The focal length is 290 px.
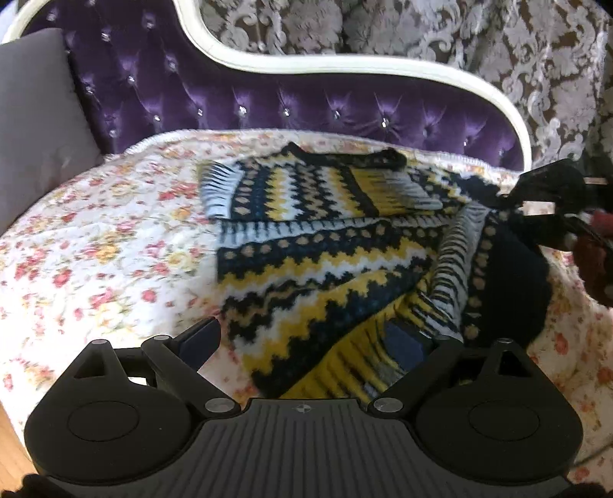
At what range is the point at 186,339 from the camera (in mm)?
103

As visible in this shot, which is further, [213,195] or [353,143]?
[353,143]

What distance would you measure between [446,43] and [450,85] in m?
0.098

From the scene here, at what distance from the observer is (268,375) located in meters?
0.172

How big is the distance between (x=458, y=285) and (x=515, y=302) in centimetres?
5.8

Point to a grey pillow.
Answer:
(35, 126)

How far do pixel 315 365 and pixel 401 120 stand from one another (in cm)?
49.6

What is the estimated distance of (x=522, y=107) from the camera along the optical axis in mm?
462

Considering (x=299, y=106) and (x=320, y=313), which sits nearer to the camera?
(x=320, y=313)

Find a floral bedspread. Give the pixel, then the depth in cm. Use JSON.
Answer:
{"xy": [96, 245], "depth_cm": 24.6}

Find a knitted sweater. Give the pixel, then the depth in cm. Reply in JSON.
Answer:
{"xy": [326, 245], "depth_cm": 25.7}

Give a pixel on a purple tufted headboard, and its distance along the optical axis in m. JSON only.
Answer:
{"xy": [307, 104], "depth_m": 0.503}

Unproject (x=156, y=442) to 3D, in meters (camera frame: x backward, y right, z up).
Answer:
(-0.044, -0.030, -0.038)

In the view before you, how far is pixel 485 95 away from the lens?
450mm

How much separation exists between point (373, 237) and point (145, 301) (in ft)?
0.701

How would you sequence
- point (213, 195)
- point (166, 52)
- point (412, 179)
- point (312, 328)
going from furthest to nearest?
point (166, 52) > point (412, 179) > point (213, 195) > point (312, 328)

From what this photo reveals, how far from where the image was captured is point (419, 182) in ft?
1.177

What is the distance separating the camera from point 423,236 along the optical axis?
0.890ft

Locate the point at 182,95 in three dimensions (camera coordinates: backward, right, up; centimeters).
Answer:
(-48.7, -24.9, 33.3)

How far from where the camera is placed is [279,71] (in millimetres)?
490

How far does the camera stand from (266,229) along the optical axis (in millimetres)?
271
